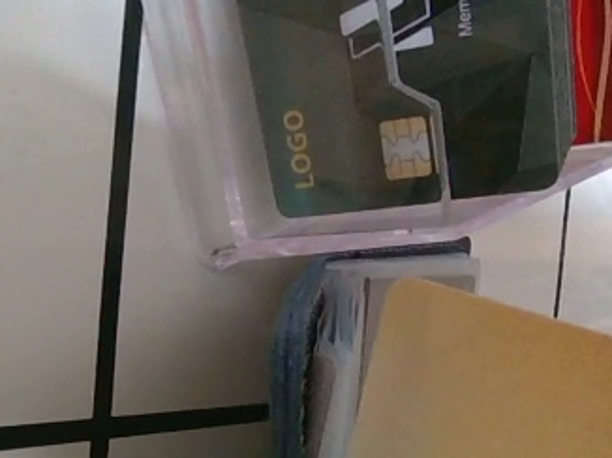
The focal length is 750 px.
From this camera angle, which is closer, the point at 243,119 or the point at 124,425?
the point at 124,425

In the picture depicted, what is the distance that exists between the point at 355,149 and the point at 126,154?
1.75 inches

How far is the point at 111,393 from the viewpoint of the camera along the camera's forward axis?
13.0cm

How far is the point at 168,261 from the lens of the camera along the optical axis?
0.459ft

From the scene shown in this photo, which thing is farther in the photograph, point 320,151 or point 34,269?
point 320,151

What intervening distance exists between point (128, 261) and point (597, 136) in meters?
0.102

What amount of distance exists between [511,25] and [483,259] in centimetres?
11.4

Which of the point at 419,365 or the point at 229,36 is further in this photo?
the point at 229,36

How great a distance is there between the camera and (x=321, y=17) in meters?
0.144

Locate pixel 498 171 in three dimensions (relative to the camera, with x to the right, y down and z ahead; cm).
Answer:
(3.5, -1.0, 13.8)

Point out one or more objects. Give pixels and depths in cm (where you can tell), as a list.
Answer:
- clear box (177, 49)
- wallet (290, 406): 7.5 cm

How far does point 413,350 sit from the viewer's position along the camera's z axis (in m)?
0.095

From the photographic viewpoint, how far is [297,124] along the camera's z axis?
0.150 m

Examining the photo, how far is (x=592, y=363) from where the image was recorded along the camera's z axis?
87 mm

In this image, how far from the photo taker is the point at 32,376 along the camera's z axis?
0.118 meters

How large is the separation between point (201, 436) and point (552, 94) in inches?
3.62

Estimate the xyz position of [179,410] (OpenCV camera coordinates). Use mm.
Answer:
(-25, 36, 142)

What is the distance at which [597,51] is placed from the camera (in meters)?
0.159
